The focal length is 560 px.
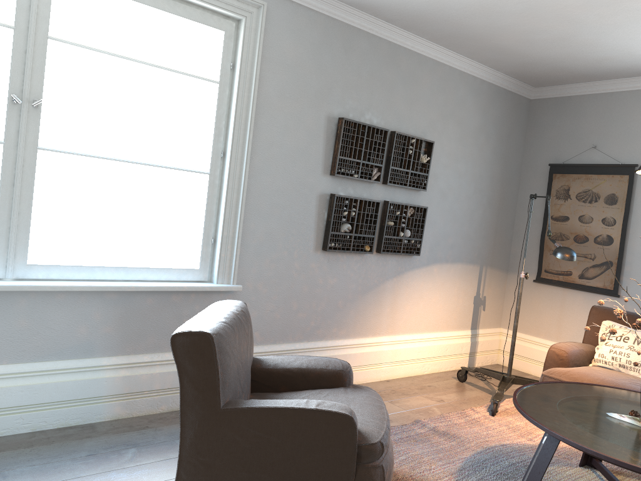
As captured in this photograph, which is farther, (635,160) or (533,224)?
(533,224)

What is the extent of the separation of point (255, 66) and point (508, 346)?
146 inches

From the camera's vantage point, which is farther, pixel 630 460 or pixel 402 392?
pixel 402 392

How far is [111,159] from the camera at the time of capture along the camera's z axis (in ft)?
10.0

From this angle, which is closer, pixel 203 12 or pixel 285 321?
pixel 203 12

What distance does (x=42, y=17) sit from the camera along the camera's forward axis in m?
2.77

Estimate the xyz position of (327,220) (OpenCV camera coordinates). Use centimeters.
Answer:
(5, -12, 399)

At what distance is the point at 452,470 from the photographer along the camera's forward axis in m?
2.94

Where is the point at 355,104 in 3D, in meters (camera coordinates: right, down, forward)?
(0.26, -0.97, 4.07)

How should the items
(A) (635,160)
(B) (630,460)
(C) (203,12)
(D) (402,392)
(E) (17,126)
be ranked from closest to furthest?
(B) (630,460) < (E) (17,126) < (C) (203,12) < (D) (402,392) < (A) (635,160)

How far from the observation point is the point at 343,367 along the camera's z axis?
280 centimetres

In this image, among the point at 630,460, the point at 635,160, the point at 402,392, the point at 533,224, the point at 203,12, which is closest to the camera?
the point at 630,460

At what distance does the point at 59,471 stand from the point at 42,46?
204 centimetres

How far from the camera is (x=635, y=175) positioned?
4.71 m

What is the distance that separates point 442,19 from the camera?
3.88 meters

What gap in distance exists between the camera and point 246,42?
3.44m

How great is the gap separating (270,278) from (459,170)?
7.00 ft

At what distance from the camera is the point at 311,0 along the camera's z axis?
3.69 meters

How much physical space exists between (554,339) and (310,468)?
376cm

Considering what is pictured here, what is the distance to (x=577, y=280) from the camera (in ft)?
16.4

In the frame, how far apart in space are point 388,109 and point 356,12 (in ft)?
2.49

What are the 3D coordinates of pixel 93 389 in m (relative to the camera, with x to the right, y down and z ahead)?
(-1.25, 0.84, 3.05)

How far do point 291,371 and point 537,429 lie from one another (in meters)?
1.97
